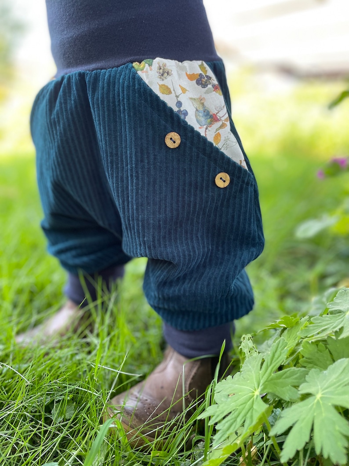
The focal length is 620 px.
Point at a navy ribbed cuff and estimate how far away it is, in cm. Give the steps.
Location: (199, 339)
Edges: (166, 340), (230, 339)
Apparent size = √((230 − 166)² + (340 − 339)²) = 64 px
True size ≈ 6.1 cm
Depth = focal length × true size / apparent size = 620 × 6.1 / 64 = 59.1 cm
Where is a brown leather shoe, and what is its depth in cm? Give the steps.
Location: (164, 395)
Edges: (123, 426), (226, 354)
Apparent size = √((226 − 123)² + (426 − 354)²) = 126 px
True size ≈ 11.7 cm
Depth = focal length × true size / apparent size = 620 × 11.7 / 126 = 57.6 cm
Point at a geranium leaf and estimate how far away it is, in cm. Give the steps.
Location: (245, 393)
Edges: (214, 443), (282, 338)
Apparent size = √((282 − 214)² + (443 − 338)²) = 125 px
True size ≈ 9.4 cm
Depth = focal length × true size / apparent size = 620 × 9.4 / 125 = 46.6 cm
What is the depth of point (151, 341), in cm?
67.1
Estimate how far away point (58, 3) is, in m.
0.541
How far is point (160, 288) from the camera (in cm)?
54.8
